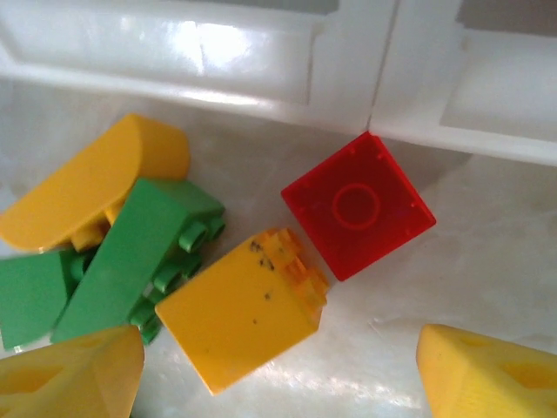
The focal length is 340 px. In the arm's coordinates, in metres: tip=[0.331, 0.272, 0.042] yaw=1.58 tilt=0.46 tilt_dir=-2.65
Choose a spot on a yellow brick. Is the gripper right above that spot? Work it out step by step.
Yellow brick: pixel (244, 318)
Going straight down, the gripper lands at: (282, 340)
Offset right in the picture ≈ -0.010 m
Offset up in the picture ≈ 0.005 m
Picture right, in the arm's axes = (cos(yaw), sin(yaw)) = (cos(1.58), sin(1.58)) = (-0.009, 1.000)
Picture up, in the arm's axes = (-sin(yaw), cos(yaw)) = (-1.000, -0.009)
Move = offset right · picture right + offset up · picture up = -0.010 · (-0.009, 1.000) + 0.005 · (-1.000, -0.009) = (-0.005, -0.010) m
Target = tip + move = (0.331, 0.272) + (-0.005, -0.010) = (0.326, 0.262) m
Distance to move = √((-0.005)² + (-0.010)²) = 0.011 m
Lined up (within 0.02 m)? 0.011 < 0.02, so yes
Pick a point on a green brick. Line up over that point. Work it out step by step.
Green brick: pixel (131, 256)
Going straight down, the gripper lands at: (282, 340)
Offset right in the picture ≈ -0.046 m
Offset up in the picture ≈ 0.021 m
Picture right, in the arm's axes = (cos(yaw), sin(yaw)) = (cos(1.58), sin(1.58)) = (-0.009, 1.000)
Picture up, in the arm's axes = (-sin(yaw), cos(yaw)) = (-1.000, -0.009)
Move = offset right · picture right + offset up · picture up = -0.046 · (-0.009, 1.000) + 0.021 · (-1.000, -0.009) = (-0.021, -0.046) m
Target = tip + move = (0.331, 0.272) + (-0.021, -0.046) = (0.310, 0.226) m
Distance to move = √((-0.021)² + (-0.046)²) = 0.051 m
Already lined up (within 0.02 m)? 0.051 ≥ 0.02, so no
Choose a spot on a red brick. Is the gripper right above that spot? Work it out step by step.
Red brick: pixel (357, 205)
Going straight down, the gripper lands at: (282, 340)
Offset right in the picture ≈ 0.020 m
Offset up in the picture ≈ 0.037 m
Picture right, in the arm's axes = (cos(yaw), sin(yaw)) = (cos(1.58), sin(1.58)) = (-0.009, 1.000)
Picture up, in the arm's axes = (-sin(yaw), cos(yaw)) = (-1.000, -0.009)
Move = offset right · picture right + offset up · picture up = 0.020 · (-0.009, 1.000) + 0.037 · (-1.000, -0.009) = (-0.037, 0.020) m
Target = tip + move = (0.331, 0.272) + (-0.037, 0.020) = (0.294, 0.292) m
Distance to move = √((-0.037)² + 0.020²) = 0.042 m
Lined up (within 0.02 m)? 0.042 ≥ 0.02, so no
